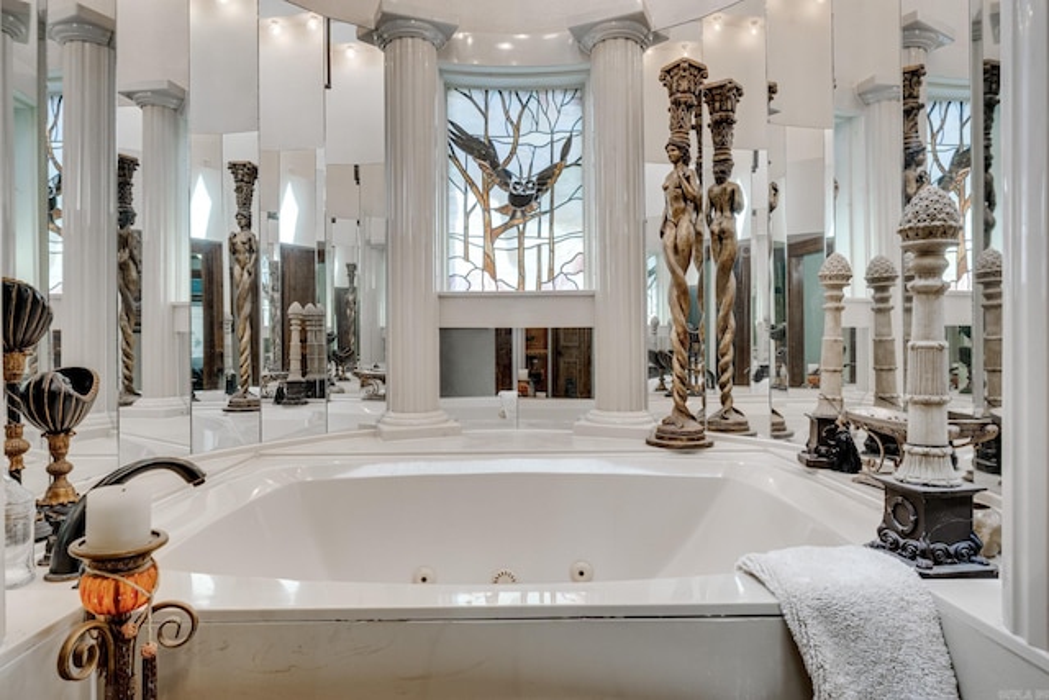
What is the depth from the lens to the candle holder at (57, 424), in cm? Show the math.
Edge pixels: (71, 366), (43, 507)
Physical size across the line of sight ≈ 24.7 cm
Size in the image = √((71 − 43)² + (507 − 366)²) = 144 px
Focal length ≈ 550 px
Distance = focal length × physical size / size in the image = 550 × 24.7 / 144 = 94.3 cm
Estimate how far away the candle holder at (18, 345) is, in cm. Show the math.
Edge pixels: (19, 279), (19, 481)
Physical size across the line of sight ≈ 31.9 cm
Size in the image = 481 − 279 = 202 px
Distance = focal length × physical size / size in the image = 550 × 31.9 / 202 = 86.9 cm
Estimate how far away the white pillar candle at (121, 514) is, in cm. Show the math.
Edge pixels: (118, 485), (118, 553)
Physical size across the line of sight ≈ 7.7 cm
Size in the image = 553 − 485 = 68 px
Distance = focal length × physical size / size in the image = 550 × 7.7 / 68 = 62.3 cm
